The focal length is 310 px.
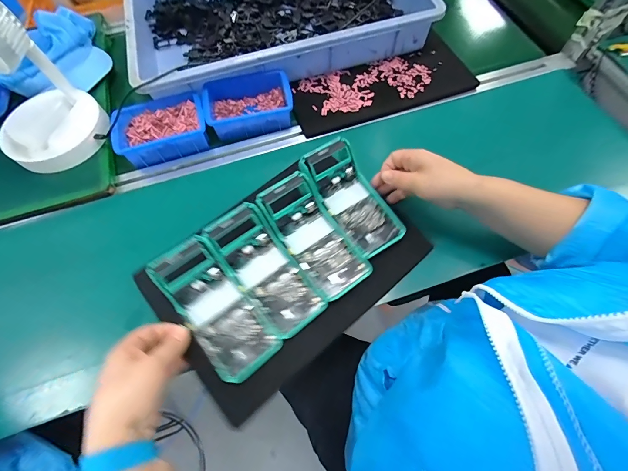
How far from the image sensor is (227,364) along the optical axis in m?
0.365

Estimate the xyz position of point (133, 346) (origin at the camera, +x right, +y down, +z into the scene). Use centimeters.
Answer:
(-18.8, 11.6, 32.1)

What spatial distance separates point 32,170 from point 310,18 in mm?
578

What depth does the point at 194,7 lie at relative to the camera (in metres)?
0.637

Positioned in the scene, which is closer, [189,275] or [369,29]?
[189,275]

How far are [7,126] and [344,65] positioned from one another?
1.957ft

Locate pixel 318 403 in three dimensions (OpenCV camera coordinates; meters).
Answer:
(0.008, 0.322, 0.590)

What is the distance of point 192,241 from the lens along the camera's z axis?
0.378 metres

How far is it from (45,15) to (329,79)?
1.664 feet

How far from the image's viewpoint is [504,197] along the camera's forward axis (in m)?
0.370

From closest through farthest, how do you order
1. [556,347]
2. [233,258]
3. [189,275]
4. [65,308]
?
[556,347] → [189,275] → [233,258] → [65,308]

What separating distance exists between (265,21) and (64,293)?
615 mm

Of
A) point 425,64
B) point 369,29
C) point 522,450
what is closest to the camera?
point 522,450

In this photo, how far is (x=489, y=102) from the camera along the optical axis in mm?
567

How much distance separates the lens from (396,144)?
62.4cm

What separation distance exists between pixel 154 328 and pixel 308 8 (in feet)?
2.187

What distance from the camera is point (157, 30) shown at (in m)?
0.641

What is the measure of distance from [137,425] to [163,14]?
73.1 cm

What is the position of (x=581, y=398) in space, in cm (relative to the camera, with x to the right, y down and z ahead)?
(13.6, 8.3, 15.7)

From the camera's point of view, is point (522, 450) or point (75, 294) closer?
point (522, 450)

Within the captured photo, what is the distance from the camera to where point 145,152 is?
49.4 centimetres

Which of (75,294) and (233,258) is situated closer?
(233,258)

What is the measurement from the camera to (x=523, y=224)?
1.226 ft
